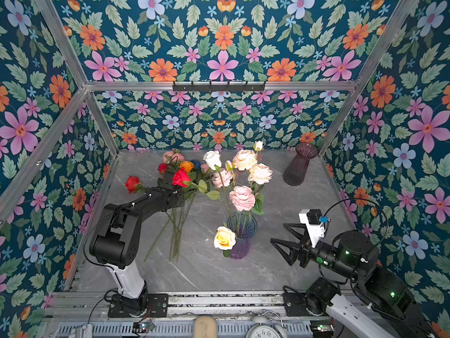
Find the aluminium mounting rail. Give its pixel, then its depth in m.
(256, 304), 0.765 m
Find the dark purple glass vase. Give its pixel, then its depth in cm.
(294, 174), 109.2 cm
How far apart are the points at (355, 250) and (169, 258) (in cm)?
64.6
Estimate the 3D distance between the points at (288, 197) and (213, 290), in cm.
54.3
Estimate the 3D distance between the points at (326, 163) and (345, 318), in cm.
82.9
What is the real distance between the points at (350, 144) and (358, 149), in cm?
6.1
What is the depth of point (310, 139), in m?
1.204
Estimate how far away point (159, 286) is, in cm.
79.8
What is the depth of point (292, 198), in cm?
103.6
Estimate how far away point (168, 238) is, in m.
0.910
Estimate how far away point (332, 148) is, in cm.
117.2
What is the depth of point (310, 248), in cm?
54.9
